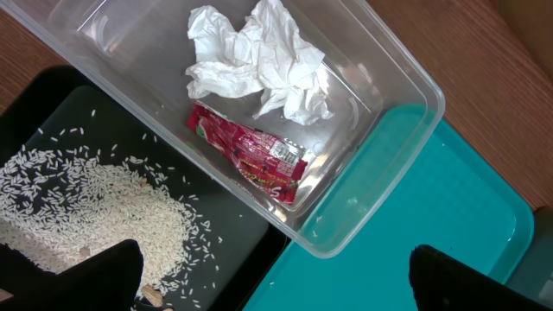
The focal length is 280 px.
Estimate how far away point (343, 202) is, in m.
0.338
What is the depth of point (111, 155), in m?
0.284
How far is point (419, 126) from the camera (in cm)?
25.9
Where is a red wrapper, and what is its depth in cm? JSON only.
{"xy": [265, 156], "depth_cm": 30.6}
